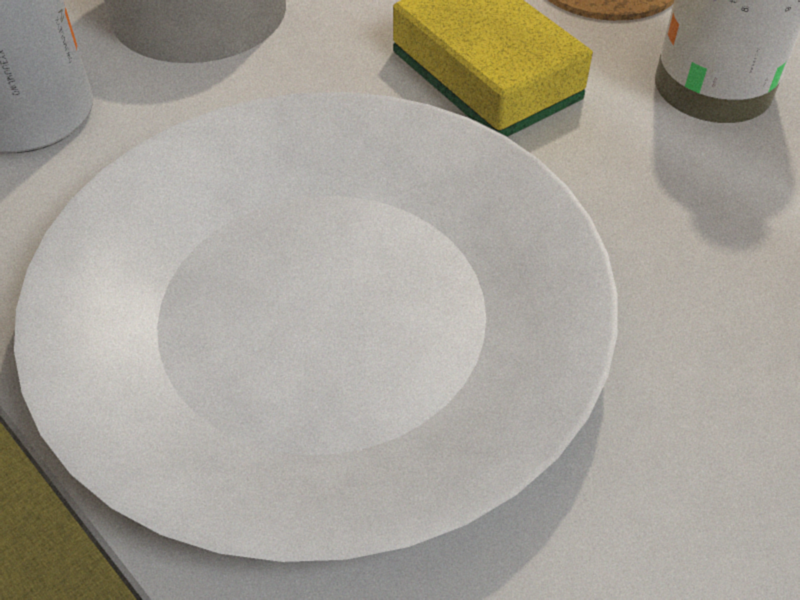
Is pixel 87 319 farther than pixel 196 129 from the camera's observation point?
No

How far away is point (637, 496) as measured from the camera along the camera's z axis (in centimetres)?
34.4

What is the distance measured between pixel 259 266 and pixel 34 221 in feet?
0.361

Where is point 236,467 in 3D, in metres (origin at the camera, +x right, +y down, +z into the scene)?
(-0.059, 0.061, 0.342)

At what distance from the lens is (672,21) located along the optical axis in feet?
1.520

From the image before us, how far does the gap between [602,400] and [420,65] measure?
0.705 ft

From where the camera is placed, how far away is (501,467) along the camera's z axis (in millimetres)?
329

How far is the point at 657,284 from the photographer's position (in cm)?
40.8

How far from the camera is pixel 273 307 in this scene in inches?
15.51

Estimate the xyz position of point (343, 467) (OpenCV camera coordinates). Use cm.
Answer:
(-2.1, 6.1, 34.4)

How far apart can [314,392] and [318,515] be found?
0.059 meters

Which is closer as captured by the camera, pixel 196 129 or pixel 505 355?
pixel 505 355

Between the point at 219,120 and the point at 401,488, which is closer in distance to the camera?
the point at 401,488

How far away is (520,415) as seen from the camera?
348mm

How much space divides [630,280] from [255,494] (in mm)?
186

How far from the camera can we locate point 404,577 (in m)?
0.325

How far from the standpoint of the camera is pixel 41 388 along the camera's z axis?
0.346m
